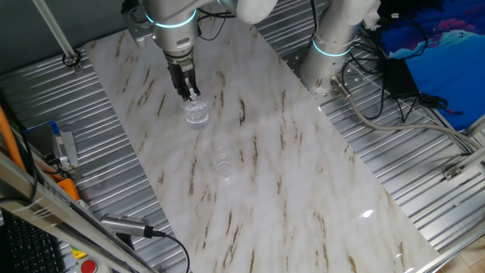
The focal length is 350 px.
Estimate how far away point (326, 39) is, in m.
1.035
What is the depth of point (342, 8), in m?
0.916
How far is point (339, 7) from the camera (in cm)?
92.5
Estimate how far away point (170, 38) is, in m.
0.710
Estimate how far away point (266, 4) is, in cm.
64.0
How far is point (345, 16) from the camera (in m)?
0.937
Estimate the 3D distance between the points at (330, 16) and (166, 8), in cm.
51.7
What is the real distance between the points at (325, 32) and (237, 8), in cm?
46.7
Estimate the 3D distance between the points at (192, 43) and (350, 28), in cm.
48.6
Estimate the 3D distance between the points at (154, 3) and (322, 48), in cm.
59.5
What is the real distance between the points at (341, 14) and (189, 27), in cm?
45.2
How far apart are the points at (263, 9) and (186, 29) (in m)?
0.164
